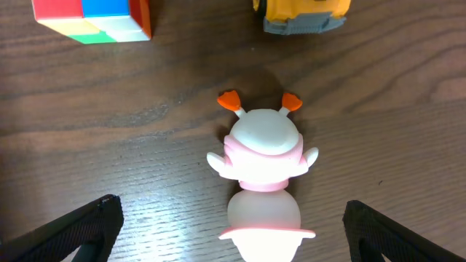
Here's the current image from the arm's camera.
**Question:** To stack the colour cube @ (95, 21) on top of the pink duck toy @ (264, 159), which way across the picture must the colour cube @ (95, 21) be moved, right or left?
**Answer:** right

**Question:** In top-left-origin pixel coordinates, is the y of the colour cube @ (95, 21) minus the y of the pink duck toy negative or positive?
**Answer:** negative

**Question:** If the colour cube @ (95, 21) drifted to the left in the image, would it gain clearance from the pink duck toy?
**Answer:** yes

